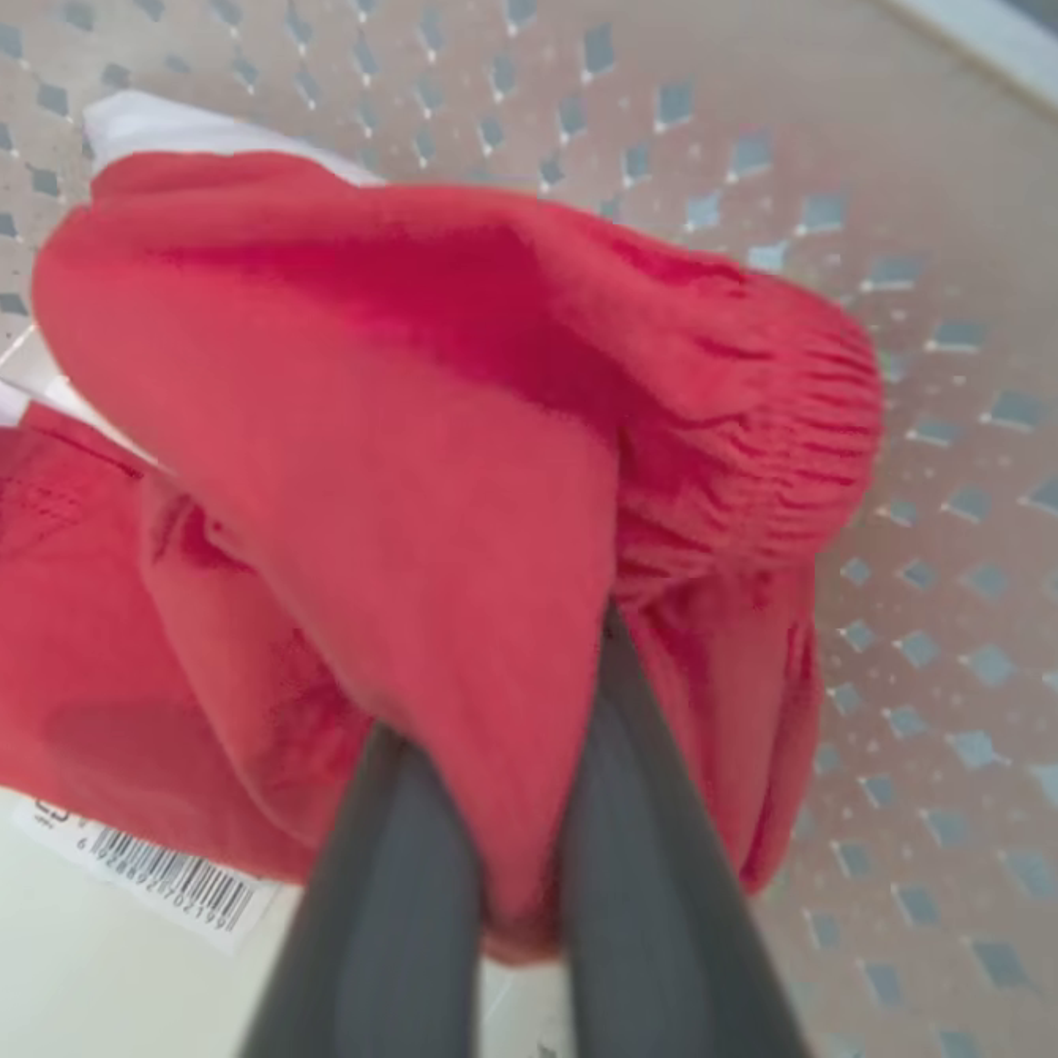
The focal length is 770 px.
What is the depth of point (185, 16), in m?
0.125
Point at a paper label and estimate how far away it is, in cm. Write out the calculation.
Location: (210, 897)
Endpoints: (38, 844), (257, 920)
Size in pixels = sqrt((257 - 38)**2 + (920 - 844)**2) = 232 px
Actual size ~ 5.5 cm
Depth = focal length * actual size / size in pixels = 770 * 5.5 / 232 = 18.3 cm
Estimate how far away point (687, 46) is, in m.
0.091
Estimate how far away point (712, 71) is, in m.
0.092
